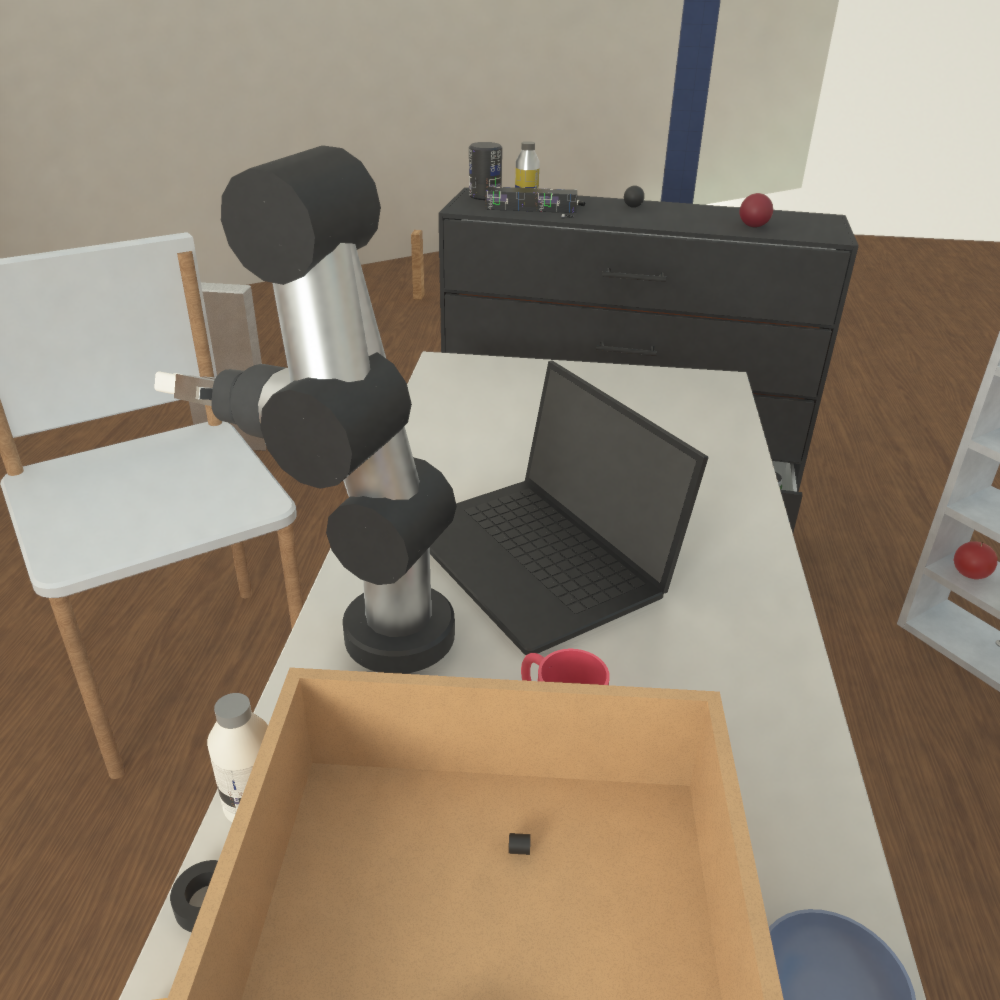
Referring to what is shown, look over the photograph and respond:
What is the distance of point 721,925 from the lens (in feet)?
2.29

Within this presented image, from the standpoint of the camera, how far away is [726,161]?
505.7 centimetres

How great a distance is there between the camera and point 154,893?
143.2 cm

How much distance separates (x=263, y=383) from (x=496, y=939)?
1.770 ft

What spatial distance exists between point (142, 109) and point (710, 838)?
136.59 inches

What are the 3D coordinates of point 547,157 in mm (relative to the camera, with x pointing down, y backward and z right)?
(-1719, -4386, 238)

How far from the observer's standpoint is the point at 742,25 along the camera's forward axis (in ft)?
15.29

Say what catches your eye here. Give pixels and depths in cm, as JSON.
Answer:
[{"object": "cap", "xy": [519, 843], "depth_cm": 78.1}]

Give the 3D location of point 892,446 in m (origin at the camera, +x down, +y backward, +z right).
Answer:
(-0.167, -2.734, 1.228)

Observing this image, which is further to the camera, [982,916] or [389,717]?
[982,916]

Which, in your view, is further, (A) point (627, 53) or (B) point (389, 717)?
(A) point (627, 53)

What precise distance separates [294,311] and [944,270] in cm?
422.9

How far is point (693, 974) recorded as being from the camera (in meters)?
0.70

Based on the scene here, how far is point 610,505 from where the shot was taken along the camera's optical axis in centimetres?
115.4

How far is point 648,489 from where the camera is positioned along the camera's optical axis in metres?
1.09

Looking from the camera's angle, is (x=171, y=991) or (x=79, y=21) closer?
(x=171, y=991)

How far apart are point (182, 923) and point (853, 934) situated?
551mm

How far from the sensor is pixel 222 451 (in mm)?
1725
